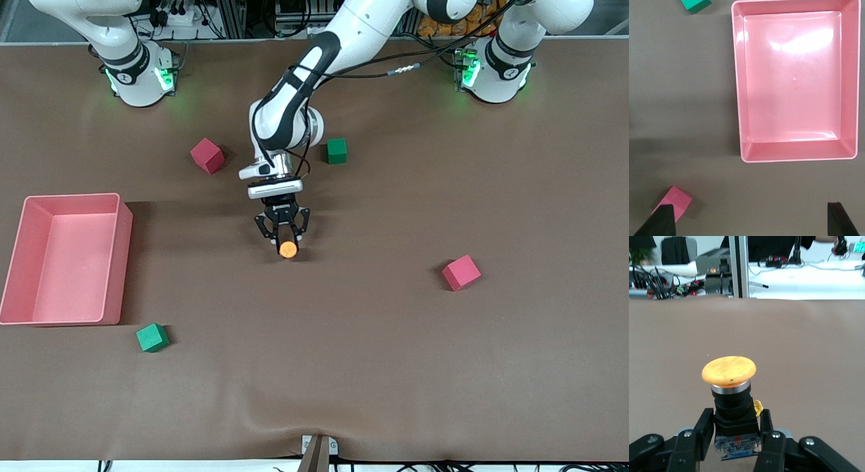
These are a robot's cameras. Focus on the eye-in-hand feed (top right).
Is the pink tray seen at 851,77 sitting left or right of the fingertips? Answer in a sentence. To center on the pink tray seen at 851,77, the arm must translate right.
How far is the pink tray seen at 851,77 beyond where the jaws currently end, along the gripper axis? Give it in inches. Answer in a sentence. In the pointing direction, the distance still to close between the jaws and the pink tray seen at 851,77 is 15 inches.
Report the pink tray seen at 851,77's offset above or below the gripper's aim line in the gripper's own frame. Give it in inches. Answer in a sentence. The gripper's vertical error to the pink tray seen at 851,77, expressed in its own frame, is 3 inches up.
